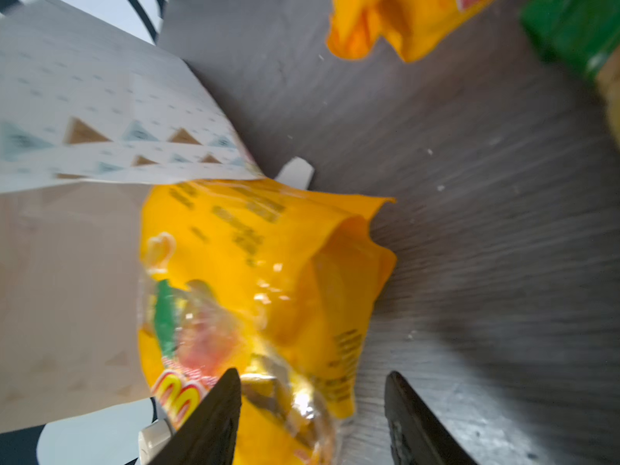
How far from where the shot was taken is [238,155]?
0.159 meters

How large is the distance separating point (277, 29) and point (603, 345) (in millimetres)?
211

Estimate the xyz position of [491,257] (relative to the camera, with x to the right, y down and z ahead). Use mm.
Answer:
(63, 8, 91)

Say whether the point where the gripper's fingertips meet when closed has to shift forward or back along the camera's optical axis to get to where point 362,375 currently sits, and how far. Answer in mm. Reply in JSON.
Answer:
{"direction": "forward", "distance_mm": 42}

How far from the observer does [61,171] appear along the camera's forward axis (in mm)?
107

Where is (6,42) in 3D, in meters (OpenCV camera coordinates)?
(-0.160, -0.094, 0.139)

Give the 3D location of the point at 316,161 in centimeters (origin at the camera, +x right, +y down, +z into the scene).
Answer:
(0.3, -3.8, 15.2)

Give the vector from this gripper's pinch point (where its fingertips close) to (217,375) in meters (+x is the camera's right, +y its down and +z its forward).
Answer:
(-0.041, 0.008, 0.022)

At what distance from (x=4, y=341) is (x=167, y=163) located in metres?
0.169

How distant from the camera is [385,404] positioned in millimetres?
91

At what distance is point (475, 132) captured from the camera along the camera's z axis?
0.092 metres

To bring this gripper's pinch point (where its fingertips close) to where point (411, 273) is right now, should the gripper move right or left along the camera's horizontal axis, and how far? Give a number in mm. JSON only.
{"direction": "right", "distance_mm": 44}

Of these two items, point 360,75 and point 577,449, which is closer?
point 577,449

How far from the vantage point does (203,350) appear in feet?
0.397

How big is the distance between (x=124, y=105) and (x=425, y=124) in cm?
16.1

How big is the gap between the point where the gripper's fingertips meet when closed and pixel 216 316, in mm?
45

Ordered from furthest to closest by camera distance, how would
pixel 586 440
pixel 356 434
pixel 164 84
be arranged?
pixel 164 84 → pixel 356 434 → pixel 586 440

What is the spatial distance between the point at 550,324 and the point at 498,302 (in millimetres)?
14

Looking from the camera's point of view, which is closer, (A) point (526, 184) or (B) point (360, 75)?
(A) point (526, 184)

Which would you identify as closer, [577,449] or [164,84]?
[577,449]

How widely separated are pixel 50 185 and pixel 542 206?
0.570 feet

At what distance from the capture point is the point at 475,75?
0.299ft

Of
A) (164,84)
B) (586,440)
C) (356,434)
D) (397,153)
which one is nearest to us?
(586,440)

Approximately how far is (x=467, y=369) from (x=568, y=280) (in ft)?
0.147

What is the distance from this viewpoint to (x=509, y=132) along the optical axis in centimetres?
8.5

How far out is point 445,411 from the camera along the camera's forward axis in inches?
4.13

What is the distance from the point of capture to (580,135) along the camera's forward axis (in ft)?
0.240
